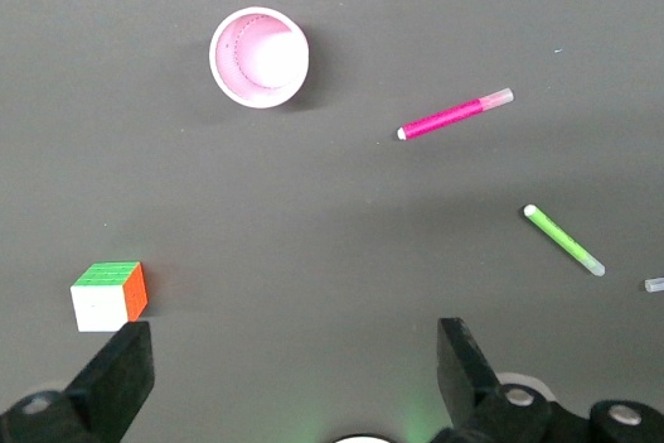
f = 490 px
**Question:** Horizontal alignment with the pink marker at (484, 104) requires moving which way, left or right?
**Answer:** Right.

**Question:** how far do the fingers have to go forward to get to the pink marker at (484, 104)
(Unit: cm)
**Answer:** 39.6 cm.

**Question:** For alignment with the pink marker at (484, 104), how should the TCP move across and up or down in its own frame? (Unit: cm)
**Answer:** Right 18.6 cm, up 9.9 cm.

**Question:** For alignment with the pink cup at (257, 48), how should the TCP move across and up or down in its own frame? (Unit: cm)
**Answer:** Left 6.7 cm, up 15.8 cm.

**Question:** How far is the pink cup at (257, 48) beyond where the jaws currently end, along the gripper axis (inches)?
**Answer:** 15.1 in.

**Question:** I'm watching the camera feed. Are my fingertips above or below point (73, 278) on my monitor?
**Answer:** Below.

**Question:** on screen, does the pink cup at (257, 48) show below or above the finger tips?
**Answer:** Above.

